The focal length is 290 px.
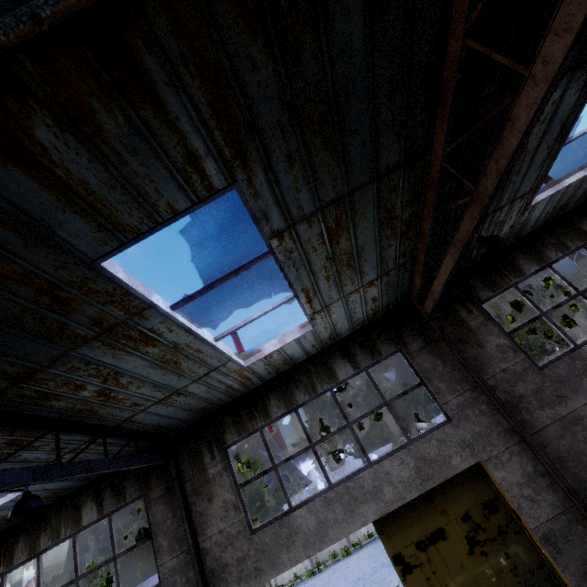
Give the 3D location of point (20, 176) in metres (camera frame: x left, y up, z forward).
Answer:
(2.43, 1.04, 2.61)

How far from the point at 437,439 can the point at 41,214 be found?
329 inches

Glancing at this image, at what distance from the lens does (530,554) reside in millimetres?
6000

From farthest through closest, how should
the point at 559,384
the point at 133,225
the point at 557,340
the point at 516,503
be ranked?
1. the point at 557,340
2. the point at 559,384
3. the point at 516,503
4. the point at 133,225

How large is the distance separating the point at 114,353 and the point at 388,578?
16468 mm

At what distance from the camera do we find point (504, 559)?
6.05 metres

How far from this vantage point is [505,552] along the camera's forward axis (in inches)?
240

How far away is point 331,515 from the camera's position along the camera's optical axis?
6820mm

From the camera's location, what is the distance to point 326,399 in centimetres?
2584

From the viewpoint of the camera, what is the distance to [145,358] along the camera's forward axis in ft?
17.4

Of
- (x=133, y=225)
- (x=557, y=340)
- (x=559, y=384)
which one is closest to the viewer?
(x=133, y=225)

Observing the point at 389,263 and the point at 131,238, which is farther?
the point at 389,263

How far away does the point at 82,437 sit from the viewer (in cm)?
644

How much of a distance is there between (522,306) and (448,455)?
1239 inches

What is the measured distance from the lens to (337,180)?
4.14 m

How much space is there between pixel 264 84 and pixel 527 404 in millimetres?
8401

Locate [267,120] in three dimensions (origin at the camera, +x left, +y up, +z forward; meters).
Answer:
(0.28, 1.85, 3.14)

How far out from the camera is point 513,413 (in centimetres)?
686

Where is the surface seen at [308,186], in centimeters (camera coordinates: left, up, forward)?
(-21, 146, 401)

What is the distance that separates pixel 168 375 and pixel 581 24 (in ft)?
23.5

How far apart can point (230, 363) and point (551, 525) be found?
7.41 m

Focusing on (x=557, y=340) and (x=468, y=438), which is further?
(x=557, y=340)
